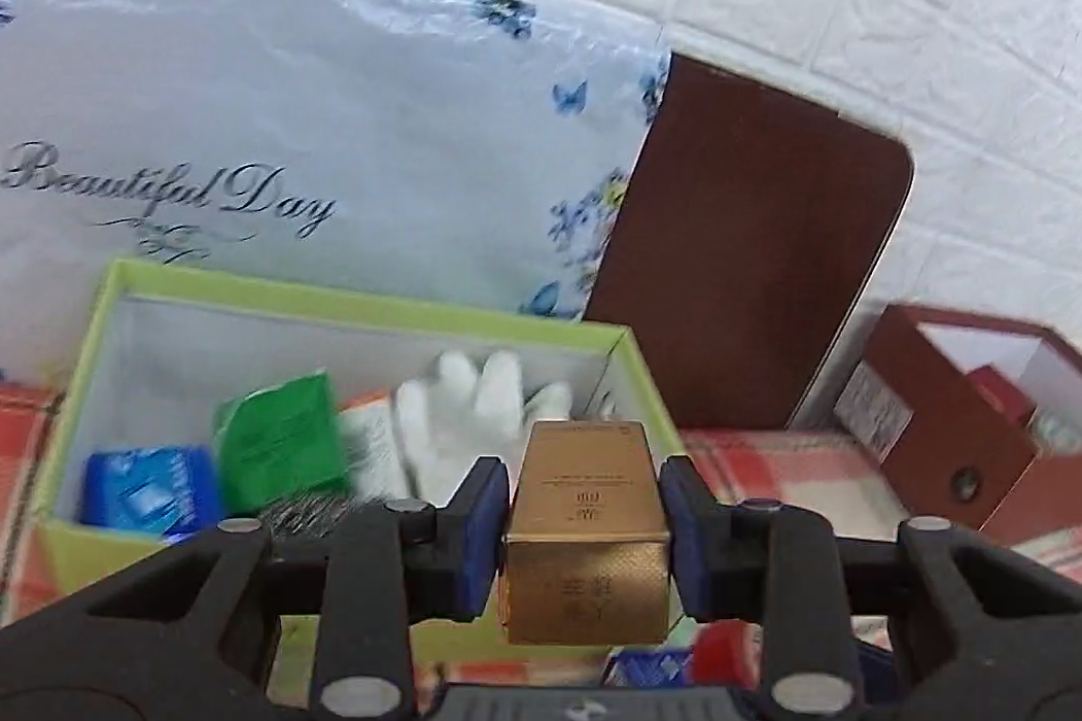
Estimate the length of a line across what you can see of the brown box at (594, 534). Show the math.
True size: about 2.7 cm
Opposite edges: (507, 534), (667, 534)
Apparent size = 667 - 507 = 160 px
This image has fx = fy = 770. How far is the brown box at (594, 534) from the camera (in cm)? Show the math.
Distance from the camera = focal length * true size / apparent size = 770 * 2.7 / 160 = 13.0 cm
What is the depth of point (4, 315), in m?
0.323
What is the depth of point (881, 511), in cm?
50.1
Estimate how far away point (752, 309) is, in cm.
49.5
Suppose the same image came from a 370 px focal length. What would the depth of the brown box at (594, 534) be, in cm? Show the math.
Distance from the camera = focal length * true size / apparent size = 370 * 2.7 / 160 = 6.2 cm
